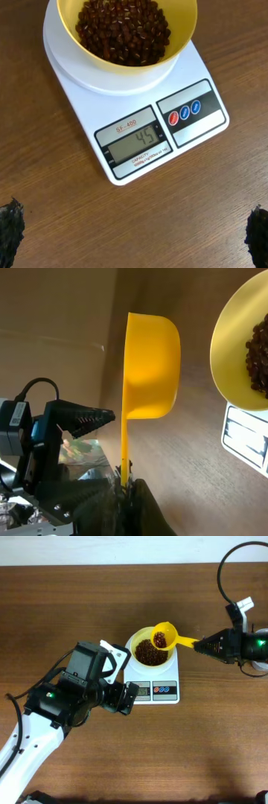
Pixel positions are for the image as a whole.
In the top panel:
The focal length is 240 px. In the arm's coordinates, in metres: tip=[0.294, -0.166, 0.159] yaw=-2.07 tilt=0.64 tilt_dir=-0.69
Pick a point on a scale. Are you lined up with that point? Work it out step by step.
Scale: at (87, 104)
Spot straight below the gripper: (116, 192)
Gap right in the picture ≈ -0.032 m
Gap up in the picture ≈ 0.090 m
Picture right, in the arm's axes = (cos(yaw), sin(yaw)) = (cos(-2.07), sin(-2.07)) = (-0.479, -0.878)
Picture up, in the arm's axes = (-sin(yaw), cos(yaw)) = (0.878, -0.479)
Move = gap right × picture right + gap up × picture up = -0.032 × (-0.479, -0.878) + 0.090 × (0.878, -0.479) = (0.094, -0.015) m
New position = tip + move = (0.294, -0.166) + (0.094, -0.015) = (0.388, -0.181) m
Distance to move = √(0.094² + (-0.015)²) = 0.095 m
Lined up (within 0.02 m)? 0.095 ≥ 0.02, so no
